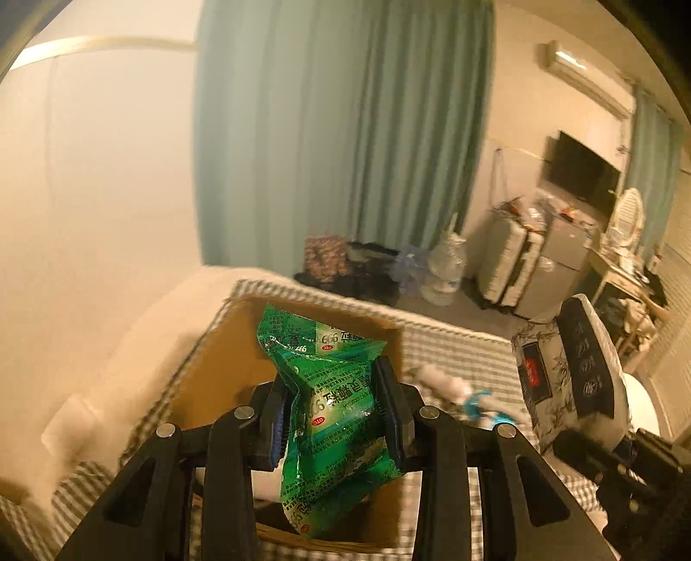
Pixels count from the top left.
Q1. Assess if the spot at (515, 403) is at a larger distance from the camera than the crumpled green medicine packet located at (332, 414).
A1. yes

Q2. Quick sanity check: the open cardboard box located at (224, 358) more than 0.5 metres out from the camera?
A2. no

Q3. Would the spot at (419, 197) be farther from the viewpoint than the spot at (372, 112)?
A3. yes

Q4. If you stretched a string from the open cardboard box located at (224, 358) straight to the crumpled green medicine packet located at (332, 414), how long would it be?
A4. approx. 0.26 metres

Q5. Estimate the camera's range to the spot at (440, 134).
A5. approx. 1.46 metres

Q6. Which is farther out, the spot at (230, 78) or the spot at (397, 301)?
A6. the spot at (397, 301)

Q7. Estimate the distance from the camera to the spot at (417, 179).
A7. approx. 1.68 metres

